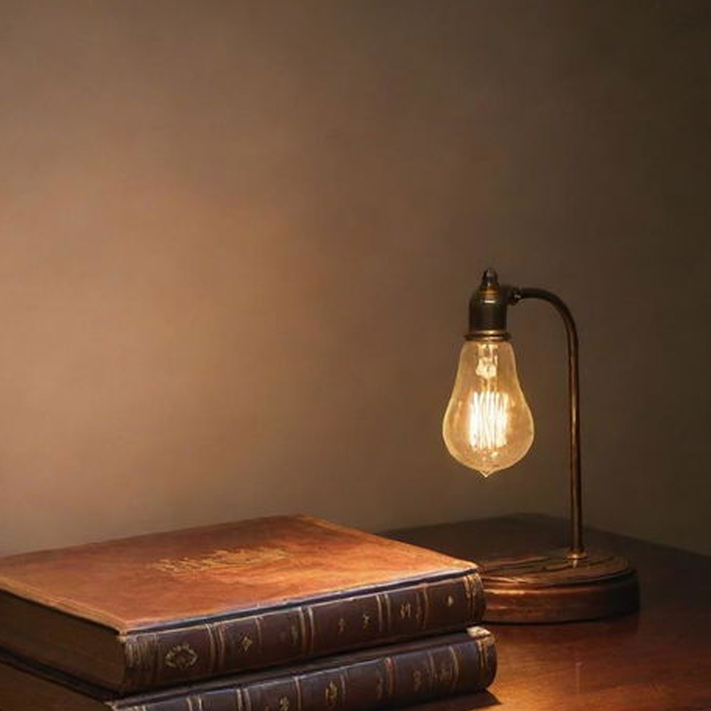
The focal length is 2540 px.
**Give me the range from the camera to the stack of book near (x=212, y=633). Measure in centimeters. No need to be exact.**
~148 centimeters

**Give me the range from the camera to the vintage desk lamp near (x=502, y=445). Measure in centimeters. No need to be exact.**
~179 centimeters

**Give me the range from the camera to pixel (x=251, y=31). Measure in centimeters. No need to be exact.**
~195 centimeters

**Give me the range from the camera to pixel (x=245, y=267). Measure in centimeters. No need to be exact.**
~198 centimeters

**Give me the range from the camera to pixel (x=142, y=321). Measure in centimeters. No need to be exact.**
~194 centimeters

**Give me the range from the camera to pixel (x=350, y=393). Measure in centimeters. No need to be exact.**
~206 centimeters

